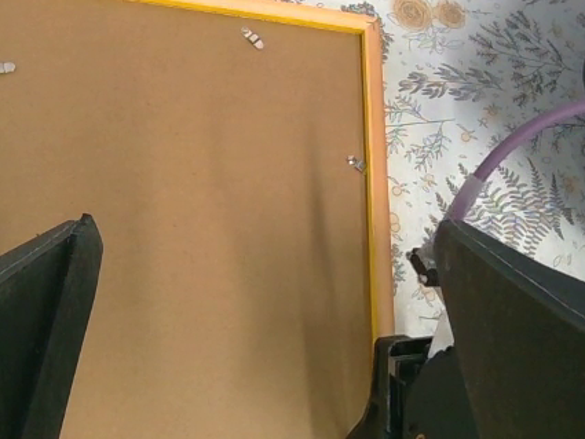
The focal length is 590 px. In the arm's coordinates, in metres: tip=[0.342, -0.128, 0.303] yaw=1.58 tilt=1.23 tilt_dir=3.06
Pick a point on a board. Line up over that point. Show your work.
Board: at (168, 128)
Where the gripper would land: (161, 315)
Gap right in the image ≈ -0.005 m
Gap up in the image ≈ 0.138 m
Image right, in the arm's axes = (cos(yaw), sin(yaw)) = (cos(1.58), sin(1.58)) = (-0.009, 1.000)
Image up, in the arm's axes = (-sin(yaw), cos(yaw)) = (-1.000, -0.009)
Move = gap right × image right + gap up × image up = -0.005 × (-0.009, 1.000) + 0.138 × (-1.000, -0.009) = (-0.138, -0.006) m
New position = tip + move = (0.342, -0.128) + (-0.138, -0.006) = (0.204, -0.134) m
Distance to move = √((-0.138)² + (-0.006)²) = 0.138 m
Lined up to begin with (within 0.02 m)? 0.138 ≥ 0.02, so no
